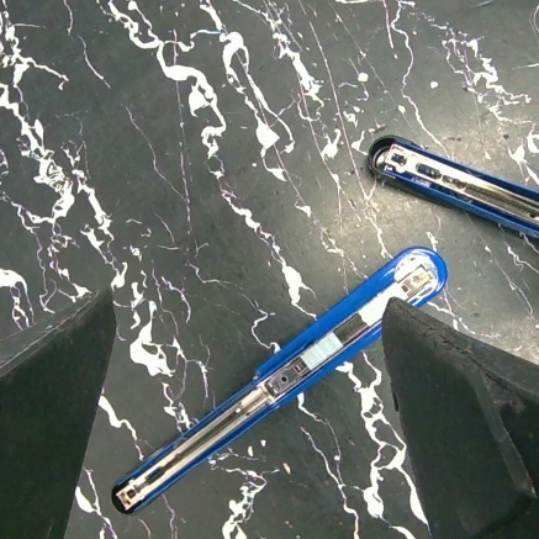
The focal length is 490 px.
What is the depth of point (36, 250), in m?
0.396
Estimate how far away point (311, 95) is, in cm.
35.2
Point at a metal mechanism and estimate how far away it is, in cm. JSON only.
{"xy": [415, 276], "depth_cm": 31.9}
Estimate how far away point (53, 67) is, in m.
0.398
